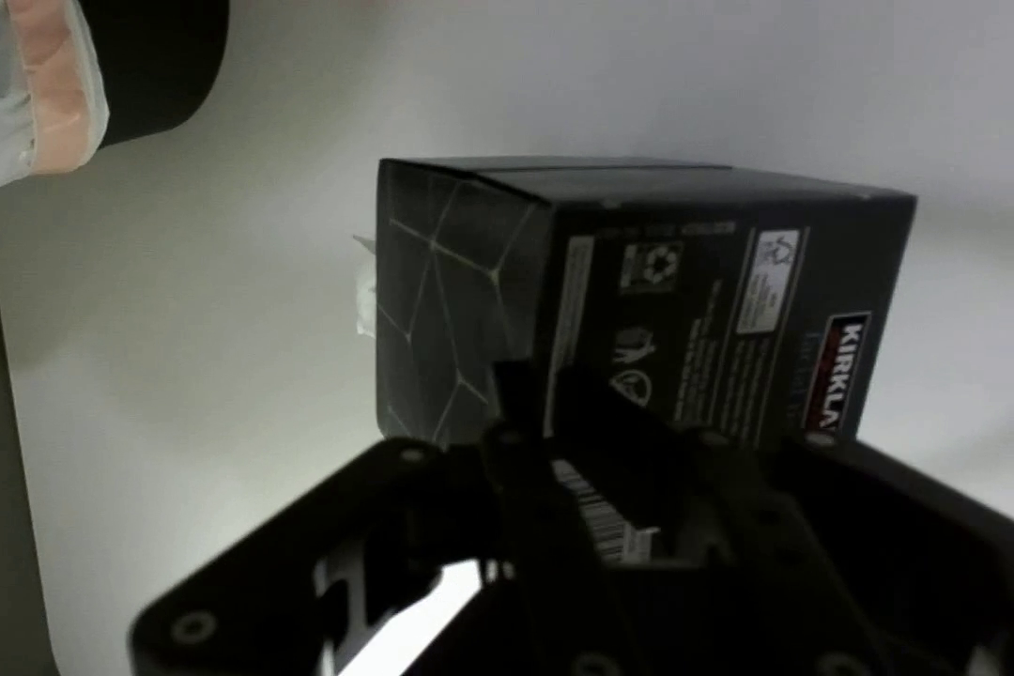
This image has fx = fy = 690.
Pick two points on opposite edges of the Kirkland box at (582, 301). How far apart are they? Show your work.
True span ~ 15.7 cm
Opposite edges: (377, 300), (889, 303)
Span in the image = sqrt((889 - 377)**2 + (303 - 300)**2) = 512 px
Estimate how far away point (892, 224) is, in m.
0.178
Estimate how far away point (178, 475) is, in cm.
56.4
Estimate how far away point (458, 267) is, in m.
0.197
